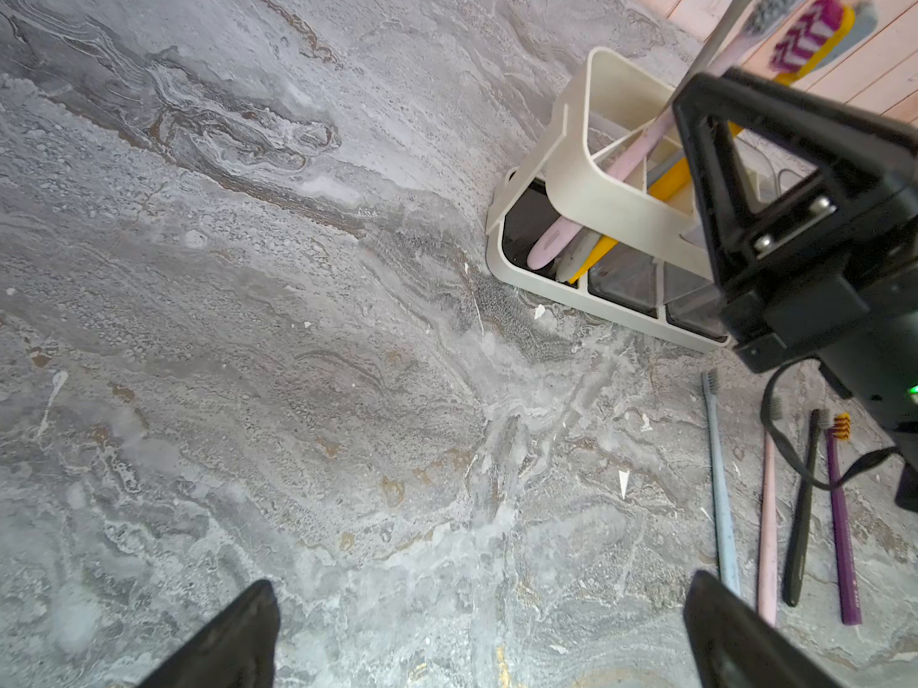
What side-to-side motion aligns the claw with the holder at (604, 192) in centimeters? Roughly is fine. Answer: My estimate is 6 cm to the right.
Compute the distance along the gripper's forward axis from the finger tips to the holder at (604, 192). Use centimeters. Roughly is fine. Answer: Looks like 15 cm.
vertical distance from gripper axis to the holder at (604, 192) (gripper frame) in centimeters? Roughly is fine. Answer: Shift 6 cm up to line up.
